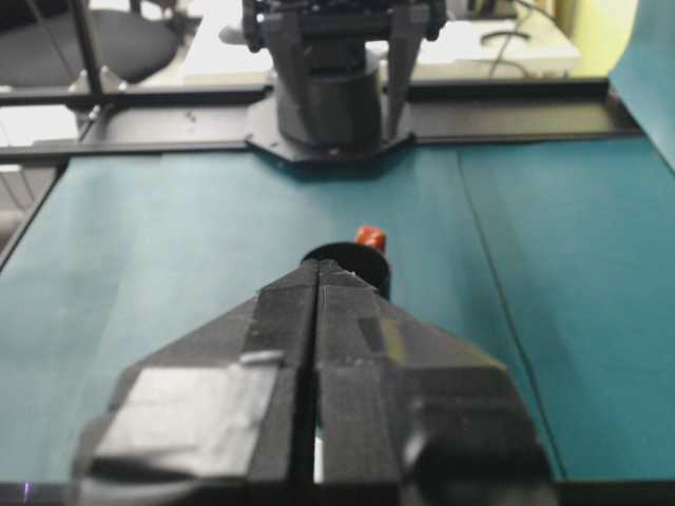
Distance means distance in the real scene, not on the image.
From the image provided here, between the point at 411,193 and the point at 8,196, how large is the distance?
17.77 inches

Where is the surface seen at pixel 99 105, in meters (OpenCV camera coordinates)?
(-0.352, -0.249, 0.917)

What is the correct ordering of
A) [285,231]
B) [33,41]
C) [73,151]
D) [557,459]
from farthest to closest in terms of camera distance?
[33,41]
[73,151]
[285,231]
[557,459]

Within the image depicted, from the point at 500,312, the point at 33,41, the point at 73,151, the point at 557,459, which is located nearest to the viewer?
the point at 557,459

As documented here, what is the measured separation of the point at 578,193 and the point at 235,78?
692 millimetres

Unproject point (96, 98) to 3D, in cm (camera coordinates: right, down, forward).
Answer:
(-35.5, -25.8, 91.2)

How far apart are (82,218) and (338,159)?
28.5 centimetres

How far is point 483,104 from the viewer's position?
0.907 meters

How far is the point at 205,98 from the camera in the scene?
92.3 cm

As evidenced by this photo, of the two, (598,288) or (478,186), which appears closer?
(598,288)

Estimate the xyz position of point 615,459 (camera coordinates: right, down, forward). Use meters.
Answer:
(0.174, 0.116, 0.432)

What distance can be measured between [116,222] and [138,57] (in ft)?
5.039

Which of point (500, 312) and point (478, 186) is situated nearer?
point (500, 312)

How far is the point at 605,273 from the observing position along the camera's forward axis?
0.596m

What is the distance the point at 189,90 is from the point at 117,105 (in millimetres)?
103

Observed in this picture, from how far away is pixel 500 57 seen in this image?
4.037 ft

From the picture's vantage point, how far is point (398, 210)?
68.9cm

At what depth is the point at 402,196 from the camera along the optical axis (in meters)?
0.712

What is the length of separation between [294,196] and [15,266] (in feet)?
0.934

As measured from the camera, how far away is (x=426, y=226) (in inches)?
26.17

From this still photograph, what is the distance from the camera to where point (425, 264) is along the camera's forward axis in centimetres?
61.2

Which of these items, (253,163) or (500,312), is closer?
(500,312)

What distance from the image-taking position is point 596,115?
0.875 metres
